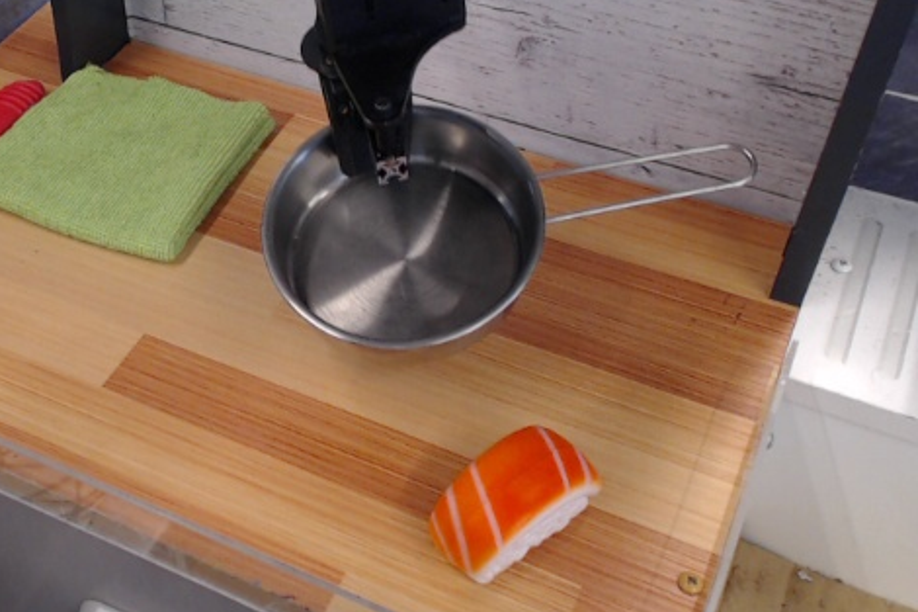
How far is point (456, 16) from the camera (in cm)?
39.3
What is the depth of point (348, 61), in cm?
39.0
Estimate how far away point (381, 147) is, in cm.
38.8
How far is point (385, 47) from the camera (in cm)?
39.1
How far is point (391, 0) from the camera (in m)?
0.38
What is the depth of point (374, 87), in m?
0.38
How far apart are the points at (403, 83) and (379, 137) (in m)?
0.02
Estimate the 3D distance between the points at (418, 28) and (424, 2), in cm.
1.0
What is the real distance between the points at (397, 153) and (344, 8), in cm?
4.9
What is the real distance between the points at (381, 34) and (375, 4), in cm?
1.2
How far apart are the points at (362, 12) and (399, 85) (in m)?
0.03
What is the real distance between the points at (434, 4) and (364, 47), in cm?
2.7
